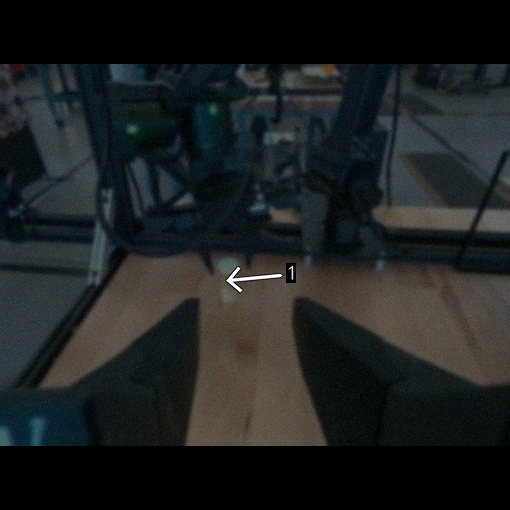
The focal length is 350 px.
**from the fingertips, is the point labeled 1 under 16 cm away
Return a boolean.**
false

